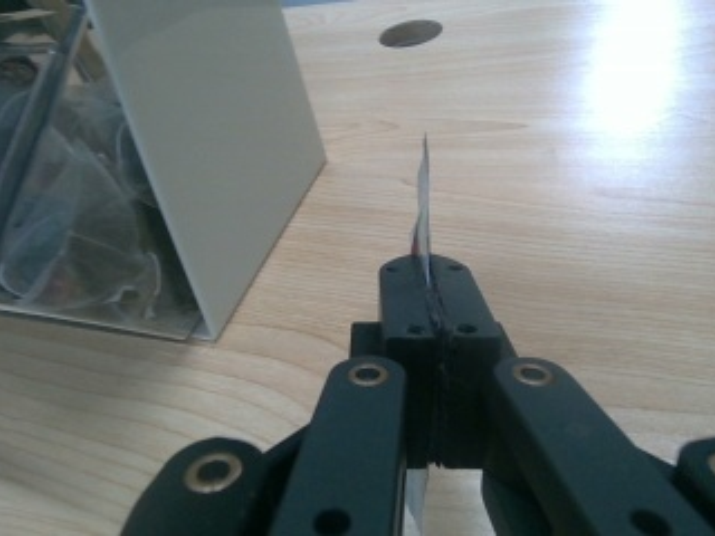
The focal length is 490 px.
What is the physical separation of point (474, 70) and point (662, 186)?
0.501 feet

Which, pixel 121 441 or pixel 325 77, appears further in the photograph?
pixel 325 77

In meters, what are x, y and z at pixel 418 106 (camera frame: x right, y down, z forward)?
(0.038, -0.099, 0.294)

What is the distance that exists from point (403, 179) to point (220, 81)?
100 mm

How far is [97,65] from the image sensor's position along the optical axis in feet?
0.480

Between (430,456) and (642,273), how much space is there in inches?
5.46

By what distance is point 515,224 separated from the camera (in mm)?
209

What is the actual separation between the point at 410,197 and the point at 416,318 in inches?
6.18

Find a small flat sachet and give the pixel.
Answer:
[423,206]

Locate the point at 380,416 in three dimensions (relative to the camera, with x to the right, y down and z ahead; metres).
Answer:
(0.003, 0.018, 0.059)

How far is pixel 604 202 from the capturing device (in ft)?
0.674

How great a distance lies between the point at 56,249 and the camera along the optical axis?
145 millimetres

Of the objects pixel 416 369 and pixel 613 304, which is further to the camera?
pixel 613 304

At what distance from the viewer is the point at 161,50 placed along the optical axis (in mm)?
160

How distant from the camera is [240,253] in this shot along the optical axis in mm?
209

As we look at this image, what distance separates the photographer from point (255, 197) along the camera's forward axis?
0.709 ft

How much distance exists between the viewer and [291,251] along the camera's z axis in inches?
9.04

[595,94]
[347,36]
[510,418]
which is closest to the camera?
[510,418]
